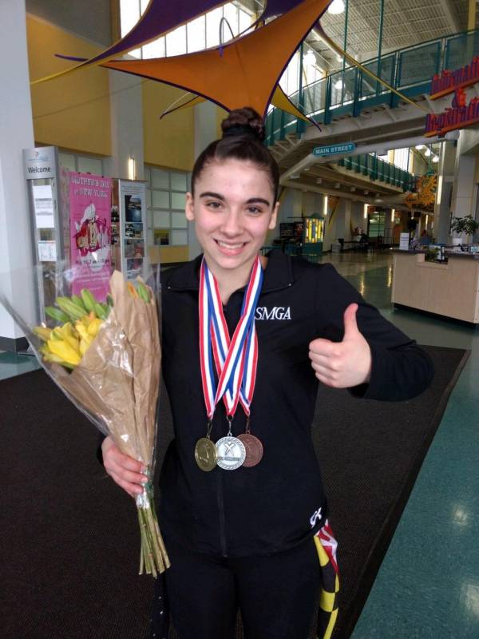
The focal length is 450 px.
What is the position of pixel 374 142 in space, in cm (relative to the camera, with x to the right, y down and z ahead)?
(477, -627, 1584)

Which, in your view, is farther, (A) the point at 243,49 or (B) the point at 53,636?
(A) the point at 243,49

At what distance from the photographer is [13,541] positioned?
7.09 ft

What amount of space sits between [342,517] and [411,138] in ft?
42.6

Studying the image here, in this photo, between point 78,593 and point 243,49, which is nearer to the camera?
point 78,593

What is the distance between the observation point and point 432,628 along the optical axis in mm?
1669

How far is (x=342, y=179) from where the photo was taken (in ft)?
68.9

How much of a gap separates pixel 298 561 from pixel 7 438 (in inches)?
110

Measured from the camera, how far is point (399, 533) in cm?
219

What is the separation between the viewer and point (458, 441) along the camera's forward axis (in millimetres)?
3135

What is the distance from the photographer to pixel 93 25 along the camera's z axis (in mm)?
10531

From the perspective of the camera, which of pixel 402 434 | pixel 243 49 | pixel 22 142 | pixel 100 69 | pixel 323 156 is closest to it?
pixel 402 434

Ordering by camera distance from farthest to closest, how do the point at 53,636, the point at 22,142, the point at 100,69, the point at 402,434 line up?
the point at 100,69 > the point at 22,142 > the point at 402,434 > the point at 53,636

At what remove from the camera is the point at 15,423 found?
341 cm

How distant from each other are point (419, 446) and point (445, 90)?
8955 millimetres

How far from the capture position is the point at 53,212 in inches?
198

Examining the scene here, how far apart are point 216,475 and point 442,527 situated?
177 centimetres

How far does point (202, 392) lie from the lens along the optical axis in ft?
3.33

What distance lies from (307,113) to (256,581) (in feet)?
51.8

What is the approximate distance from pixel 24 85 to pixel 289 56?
4.40m

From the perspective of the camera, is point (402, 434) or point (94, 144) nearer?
point (402, 434)

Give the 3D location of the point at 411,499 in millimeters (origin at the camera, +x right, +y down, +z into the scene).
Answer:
(945, 989, 2455)

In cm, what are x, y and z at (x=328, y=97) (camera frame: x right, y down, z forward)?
(267, -665, 1343)
